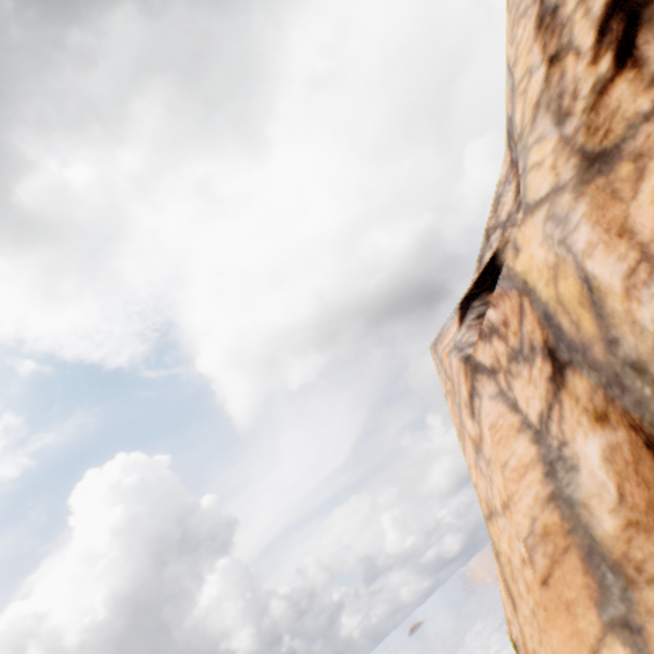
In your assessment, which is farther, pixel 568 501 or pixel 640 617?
pixel 568 501

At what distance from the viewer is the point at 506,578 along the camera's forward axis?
5.10 metres

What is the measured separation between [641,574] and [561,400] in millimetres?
1145

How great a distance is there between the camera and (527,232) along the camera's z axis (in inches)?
152

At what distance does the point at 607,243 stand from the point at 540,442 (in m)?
1.73

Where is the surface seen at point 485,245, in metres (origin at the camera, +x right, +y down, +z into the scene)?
(2.59, -1.29, 8.57)

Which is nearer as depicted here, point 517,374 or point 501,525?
point 517,374

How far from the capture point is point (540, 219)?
3.66 meters

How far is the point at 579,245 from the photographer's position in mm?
3242

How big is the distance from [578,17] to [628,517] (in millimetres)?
3274

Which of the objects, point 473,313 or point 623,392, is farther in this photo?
point 473,313

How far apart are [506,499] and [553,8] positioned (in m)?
3.95

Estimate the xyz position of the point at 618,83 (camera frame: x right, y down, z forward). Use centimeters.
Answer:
(172, -141, 319)

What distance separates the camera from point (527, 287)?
13.1 ft

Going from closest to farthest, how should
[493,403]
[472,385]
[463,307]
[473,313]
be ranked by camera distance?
1. [493,403]
2. [472,385]
3. [473,313]
4. [463,307]

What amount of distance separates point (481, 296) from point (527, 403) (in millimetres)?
3134

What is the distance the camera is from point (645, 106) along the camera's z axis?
2.96 m

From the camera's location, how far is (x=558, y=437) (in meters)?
3.90

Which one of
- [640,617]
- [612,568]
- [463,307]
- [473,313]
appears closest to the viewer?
[640,617]

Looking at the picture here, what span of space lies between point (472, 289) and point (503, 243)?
0.75 metres

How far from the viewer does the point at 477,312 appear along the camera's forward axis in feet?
22.0

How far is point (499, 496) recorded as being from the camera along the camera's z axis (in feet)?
16.1

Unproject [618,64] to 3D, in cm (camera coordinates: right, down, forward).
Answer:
(174, -154, 322)
